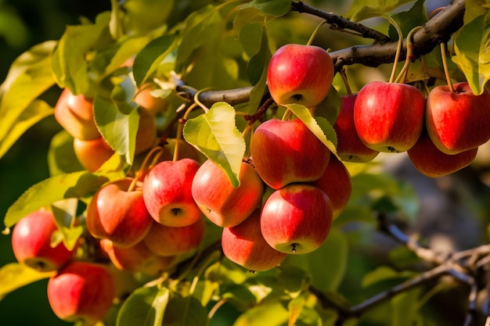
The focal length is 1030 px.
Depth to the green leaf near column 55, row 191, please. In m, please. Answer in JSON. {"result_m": 0.786}
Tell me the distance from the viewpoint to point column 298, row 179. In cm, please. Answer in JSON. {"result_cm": 64.9}
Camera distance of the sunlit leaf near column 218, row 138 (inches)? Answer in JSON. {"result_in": 25.2}
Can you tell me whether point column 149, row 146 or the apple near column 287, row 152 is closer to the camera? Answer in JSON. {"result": "apple near column 287, row 152"}
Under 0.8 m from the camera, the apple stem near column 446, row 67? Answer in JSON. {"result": true}
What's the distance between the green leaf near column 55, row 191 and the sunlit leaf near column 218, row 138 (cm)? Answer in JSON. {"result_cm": 19.8}
